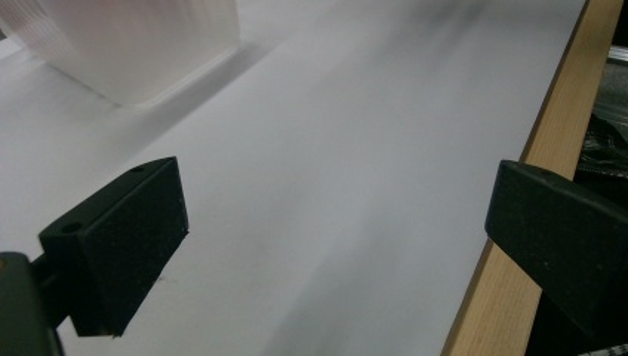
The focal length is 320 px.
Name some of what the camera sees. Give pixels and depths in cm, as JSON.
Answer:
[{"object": "bin", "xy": [139, 45], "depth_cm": 22.4}]

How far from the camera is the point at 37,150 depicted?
23.2cm

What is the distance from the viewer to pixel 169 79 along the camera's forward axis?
25.6 centimetres

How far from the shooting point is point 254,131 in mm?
228

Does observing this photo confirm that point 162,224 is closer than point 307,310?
Yes

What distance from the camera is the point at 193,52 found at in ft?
0.858

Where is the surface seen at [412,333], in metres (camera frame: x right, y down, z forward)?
(0.043, 0.067, 0.137)

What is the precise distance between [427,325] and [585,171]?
0.148 meters

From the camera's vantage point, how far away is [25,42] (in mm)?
280

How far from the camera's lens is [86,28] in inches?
7.75

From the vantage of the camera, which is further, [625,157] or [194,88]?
[194,88]

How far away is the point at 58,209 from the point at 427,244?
21.8 centimetres

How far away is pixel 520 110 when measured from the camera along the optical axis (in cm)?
22.3

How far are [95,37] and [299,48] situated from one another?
160 millimetres

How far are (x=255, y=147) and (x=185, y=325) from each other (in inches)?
4.54

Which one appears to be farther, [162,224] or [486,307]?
[486,307]

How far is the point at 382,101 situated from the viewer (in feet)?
0.784

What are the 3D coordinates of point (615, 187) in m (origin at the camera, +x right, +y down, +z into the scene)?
(0.178, 0.006, 0.187)
